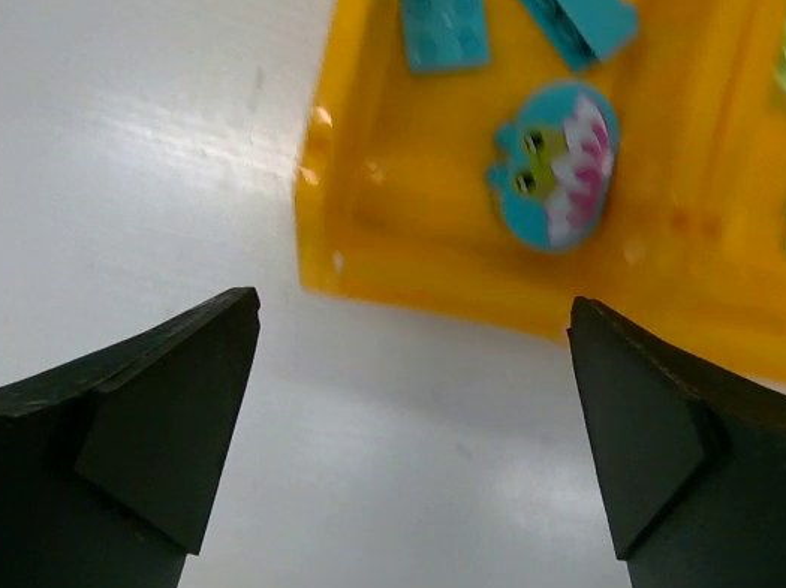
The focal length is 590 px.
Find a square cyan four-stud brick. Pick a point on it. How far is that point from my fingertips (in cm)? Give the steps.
Where the fingertips would meet: at (410, 309), depth ≈ 14.9 cm
Square cyan four-stud brick: at (442, 14), depth ≈ 22.6 cm
Ahead = object depth - fingertip depth = 22.6 - 14.9 = 7.7 cm
Right of the fingertips ≈ 0.9 cm
Down from the fingertips ≈ -10.5 cm
Straight-line distance = sqrt(ahead^2 + right^2 + down^2) = sqrt(7.7^2 + 0.9^2 + (-10.5)^2) = 13.1 cm
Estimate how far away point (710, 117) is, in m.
0.178
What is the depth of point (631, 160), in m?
0.216
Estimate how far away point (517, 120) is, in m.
0.220
